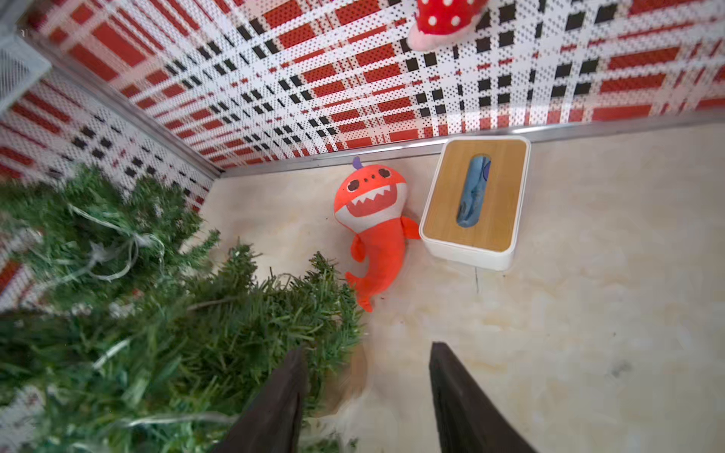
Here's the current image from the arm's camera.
How far does the tree sit to either side of the jaws? 116mm left
What's the camera depth reading for the orange shark plush? 392mm
Before grasping the wood-lidded tissue box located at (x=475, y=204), should you move the gripper right? Yes
What's the along-axis gap between the gripper tips and the wood-lidded tissue box? 268mm
Please tell me the depth of the tree as seen from the camera. 172mm
